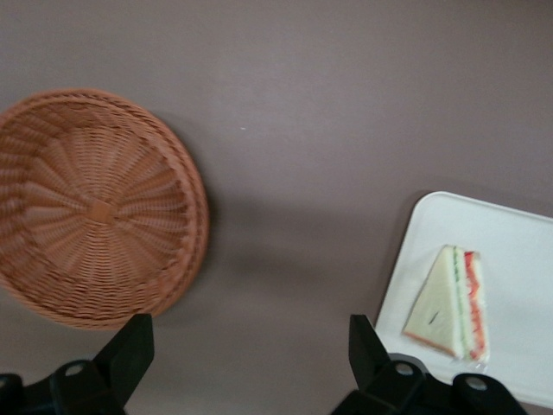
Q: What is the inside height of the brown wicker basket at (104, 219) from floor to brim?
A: Around 44 mm
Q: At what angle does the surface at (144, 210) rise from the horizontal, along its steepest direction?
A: Around 1°
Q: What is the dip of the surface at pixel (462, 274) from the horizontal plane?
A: Around 53°
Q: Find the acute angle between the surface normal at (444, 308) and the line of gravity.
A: Around 85°
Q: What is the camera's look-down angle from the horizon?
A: Around 80°
